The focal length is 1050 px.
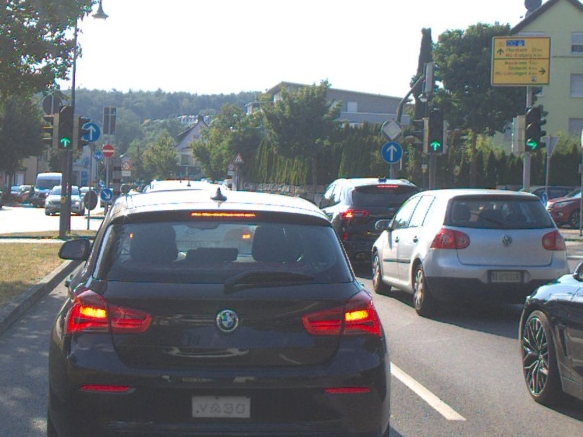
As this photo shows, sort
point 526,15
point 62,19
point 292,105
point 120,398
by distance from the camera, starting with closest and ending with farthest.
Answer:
point 120,398
point 62,19
point 292,105
point 526,15

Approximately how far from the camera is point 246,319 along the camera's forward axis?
4965 millimetres

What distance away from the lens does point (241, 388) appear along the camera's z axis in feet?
15.9

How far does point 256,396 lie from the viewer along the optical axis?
16.0ft

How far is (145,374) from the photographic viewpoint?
479 centimetres

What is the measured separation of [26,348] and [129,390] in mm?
5087

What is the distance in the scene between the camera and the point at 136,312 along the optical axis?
4849 mm

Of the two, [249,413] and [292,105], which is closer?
[249,413]

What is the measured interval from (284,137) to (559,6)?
2214 cm

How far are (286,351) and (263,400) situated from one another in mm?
242

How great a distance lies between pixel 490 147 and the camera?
6050 cm

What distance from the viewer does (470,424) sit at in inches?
275

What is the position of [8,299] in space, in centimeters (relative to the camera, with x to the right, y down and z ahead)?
(-334, 92, 1224)

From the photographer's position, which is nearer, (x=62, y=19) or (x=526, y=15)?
(x=62, y=19)

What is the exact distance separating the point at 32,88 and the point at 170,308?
13427mm

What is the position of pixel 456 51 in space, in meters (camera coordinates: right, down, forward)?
(8.45, -8.23, 55.32)

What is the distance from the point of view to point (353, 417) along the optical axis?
194 inches

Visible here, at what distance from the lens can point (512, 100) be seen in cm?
5390

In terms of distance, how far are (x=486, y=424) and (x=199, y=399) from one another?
281 centimetres

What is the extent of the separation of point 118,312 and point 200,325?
462mm

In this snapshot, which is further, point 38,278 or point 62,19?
point 62,19

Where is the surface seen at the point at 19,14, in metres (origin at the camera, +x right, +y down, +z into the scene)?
(-4.37, -3.14, 16.60)

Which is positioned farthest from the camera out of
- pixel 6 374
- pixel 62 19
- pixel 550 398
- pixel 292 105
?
pixel 292 105
